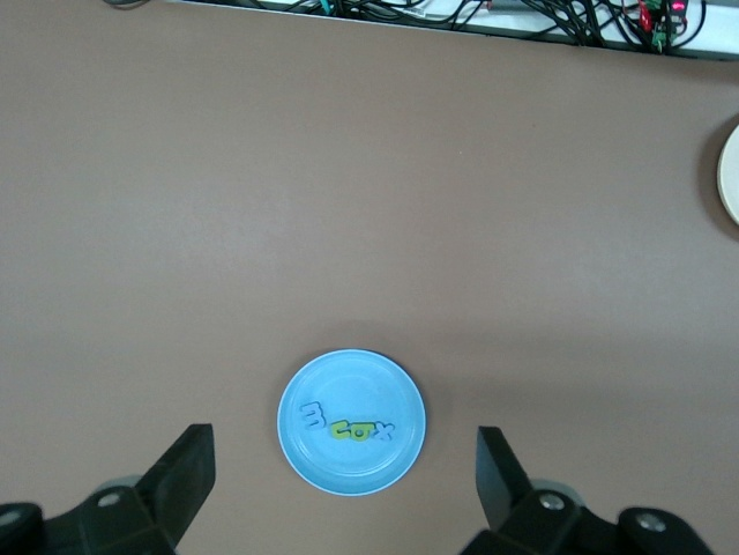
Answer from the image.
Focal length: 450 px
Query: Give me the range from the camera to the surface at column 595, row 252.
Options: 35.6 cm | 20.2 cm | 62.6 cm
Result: 62.6 cm
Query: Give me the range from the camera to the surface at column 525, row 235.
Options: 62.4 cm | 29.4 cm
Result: 62.4 cm
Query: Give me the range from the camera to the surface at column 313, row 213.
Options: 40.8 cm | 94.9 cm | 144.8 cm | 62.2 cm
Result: 62.2 cm
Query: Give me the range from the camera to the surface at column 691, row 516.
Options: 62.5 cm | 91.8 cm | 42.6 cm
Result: 62.5 cm
